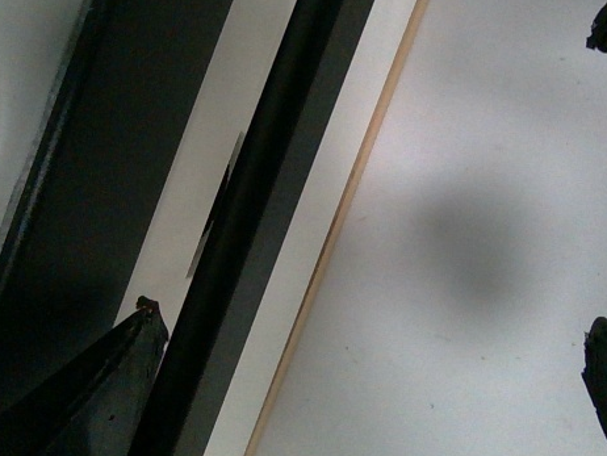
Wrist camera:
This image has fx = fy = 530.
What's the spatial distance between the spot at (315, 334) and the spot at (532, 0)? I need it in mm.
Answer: Roughly 176 millimetres in a straight line.
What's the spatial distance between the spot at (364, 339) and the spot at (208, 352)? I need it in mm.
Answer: Roughly 163 millimetres in a straight line.
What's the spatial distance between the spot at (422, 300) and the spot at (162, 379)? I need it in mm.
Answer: Roughly 162 millimetres in a straight line.
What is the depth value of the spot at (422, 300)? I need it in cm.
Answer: 22.9 centimetres, roughly.
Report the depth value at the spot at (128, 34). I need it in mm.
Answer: Around 80 millimetres.
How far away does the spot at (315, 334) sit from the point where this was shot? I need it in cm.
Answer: Its depth is about 24.5 centimetres.
